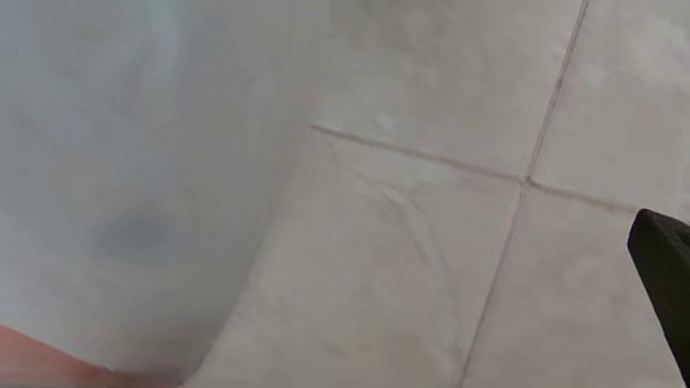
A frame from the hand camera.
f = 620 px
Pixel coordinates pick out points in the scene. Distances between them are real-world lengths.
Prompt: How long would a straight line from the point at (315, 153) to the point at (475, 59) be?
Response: 11.0 centimeters

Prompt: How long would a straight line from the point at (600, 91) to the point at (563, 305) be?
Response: 13.1 centimeters

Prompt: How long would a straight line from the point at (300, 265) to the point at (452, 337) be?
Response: 11.1 centimeters

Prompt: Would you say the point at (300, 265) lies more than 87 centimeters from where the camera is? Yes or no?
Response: No

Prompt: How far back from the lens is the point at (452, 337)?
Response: 39.6 centimeters

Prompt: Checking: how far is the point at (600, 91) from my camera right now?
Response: 34.2 centimeters

